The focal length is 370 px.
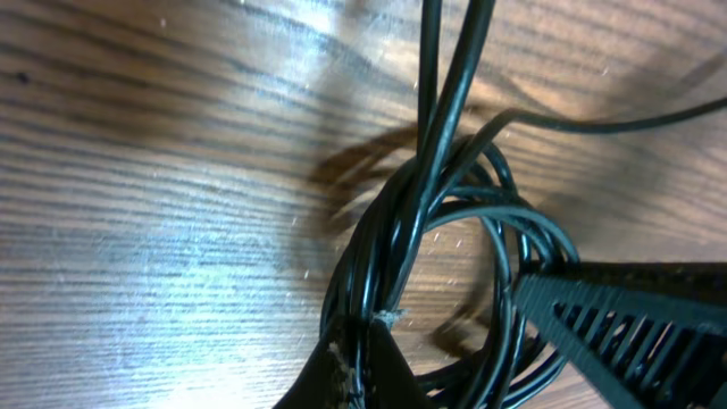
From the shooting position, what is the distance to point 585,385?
0.27m

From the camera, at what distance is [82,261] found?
0.10m

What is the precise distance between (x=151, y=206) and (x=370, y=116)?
0.227 feet

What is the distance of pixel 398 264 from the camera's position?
0.10 m

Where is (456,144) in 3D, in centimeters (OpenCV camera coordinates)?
(3.1, -2.0, 12.3)

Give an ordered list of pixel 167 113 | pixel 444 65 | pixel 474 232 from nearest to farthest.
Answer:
pixel 167 113
pixel 444 65
pixel 474 232

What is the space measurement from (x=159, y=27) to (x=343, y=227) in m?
0.08

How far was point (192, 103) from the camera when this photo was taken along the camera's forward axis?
0.10m

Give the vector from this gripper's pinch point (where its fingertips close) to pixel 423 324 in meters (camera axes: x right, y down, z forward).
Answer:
(0.028, 0.021, 0.074)

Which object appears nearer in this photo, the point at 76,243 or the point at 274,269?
the point at 76,243

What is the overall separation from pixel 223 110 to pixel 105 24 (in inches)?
1.21

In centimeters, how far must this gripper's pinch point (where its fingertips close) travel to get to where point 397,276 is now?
1.9

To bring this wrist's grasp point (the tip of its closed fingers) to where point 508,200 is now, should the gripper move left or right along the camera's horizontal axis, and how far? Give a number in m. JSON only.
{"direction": "right", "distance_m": 0.052}

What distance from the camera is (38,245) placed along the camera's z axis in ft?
0.32

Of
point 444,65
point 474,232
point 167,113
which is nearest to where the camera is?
point 167,113

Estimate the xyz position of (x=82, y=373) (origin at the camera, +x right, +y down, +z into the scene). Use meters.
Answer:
(-0.091, 0.054, 0.118)

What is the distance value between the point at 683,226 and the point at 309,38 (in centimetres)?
24.3

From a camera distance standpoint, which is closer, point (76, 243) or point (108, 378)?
point (76, 243)

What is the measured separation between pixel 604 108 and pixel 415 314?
11.8cm

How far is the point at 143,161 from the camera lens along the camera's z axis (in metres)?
0.10

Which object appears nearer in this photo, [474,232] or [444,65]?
[444,65]

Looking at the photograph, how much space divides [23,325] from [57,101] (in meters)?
0.07

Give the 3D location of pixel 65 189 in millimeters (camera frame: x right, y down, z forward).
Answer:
(-77, -4, 94)

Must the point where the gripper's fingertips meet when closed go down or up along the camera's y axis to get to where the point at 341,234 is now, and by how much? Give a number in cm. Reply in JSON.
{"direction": "up", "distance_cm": 2.3}

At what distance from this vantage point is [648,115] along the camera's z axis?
16.3 centimetres

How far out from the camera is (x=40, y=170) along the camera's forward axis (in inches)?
3.57

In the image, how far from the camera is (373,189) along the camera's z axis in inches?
5.03
